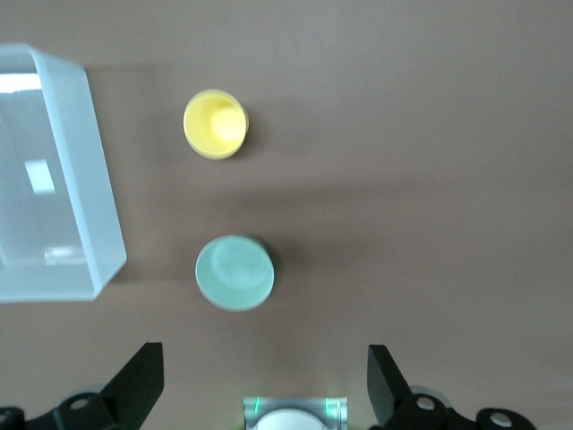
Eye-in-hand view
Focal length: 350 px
<question>Checking: how far is the spot at pixel (17,313) from my camera right now?
[A] 63.1 centimetres [B] 40.5 centimetres</question>
<answer>A</answer>
<question>How far apart, point to point, are the spot at pixel (152,135) and the spot at pixel (81,294)?
[A] 25.3 centimetres [B] 5.6 centimetres [C] 11.9 centimetres</question>
<answer>A</answer>
<question>For the log: distance between the spot at pixel (175,107) and the spot at pixel (17,313)?
[A] 76.5 centimetres [B] 49.1 centimetres [C] 119.0 centimetres</question>
<answer>B</answer>
<question>Which lies at the greater depth: the spot at pixel (175,107) or the spot at pixel (391,397)?
[A] the spot at pixel (391,397) [B] the spot at pixel (175,107)</question>
<answer>B</answer>
<question>Less than 110 centimetres between the lens and the spot at pixel (81,294)?
[A] Yes [B] No</question>
<answer>A</answer>
<question>Depth estimate for the spot at pixel (152,135), please.
[A] 51.1 centimetres [B] 72.4 centimetres</question>
<answer>A</answer>
